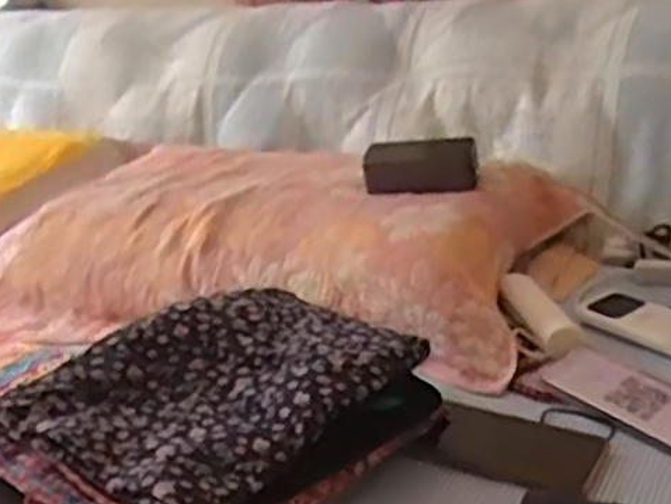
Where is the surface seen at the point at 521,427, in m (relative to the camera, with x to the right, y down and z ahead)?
(0.163, 0.154, 0.799)

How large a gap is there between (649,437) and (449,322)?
8.59 inches

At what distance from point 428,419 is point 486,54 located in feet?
2.055

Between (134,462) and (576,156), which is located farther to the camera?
(576,156)

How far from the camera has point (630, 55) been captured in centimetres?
114.2

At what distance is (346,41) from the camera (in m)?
1.416

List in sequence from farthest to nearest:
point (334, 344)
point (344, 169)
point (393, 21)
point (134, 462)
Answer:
point (393, 21) > point (344, 169) > point (334, 344) > point (134, 462)

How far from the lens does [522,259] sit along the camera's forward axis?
1.126m

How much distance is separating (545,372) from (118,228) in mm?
533

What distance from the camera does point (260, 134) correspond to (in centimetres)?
137.2

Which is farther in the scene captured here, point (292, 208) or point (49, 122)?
point (49, 122)

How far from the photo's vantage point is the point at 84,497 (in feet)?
2.103

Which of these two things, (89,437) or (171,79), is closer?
(89,437)

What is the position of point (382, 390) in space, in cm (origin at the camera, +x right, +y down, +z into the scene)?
(3.7, 10.8, 71.9)

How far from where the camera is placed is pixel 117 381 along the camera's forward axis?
0.720 metres

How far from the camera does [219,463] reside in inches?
24.97

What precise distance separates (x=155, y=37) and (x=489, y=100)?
1.920 feet

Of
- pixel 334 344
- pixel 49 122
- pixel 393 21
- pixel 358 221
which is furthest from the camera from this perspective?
pixel 49 122

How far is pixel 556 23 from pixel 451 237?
14.68 inches

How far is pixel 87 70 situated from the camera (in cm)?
157.2

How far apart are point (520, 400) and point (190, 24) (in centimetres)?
90.3

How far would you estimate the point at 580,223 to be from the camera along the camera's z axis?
46.07 inches

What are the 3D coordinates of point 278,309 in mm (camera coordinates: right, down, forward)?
(-49, 50, 811)
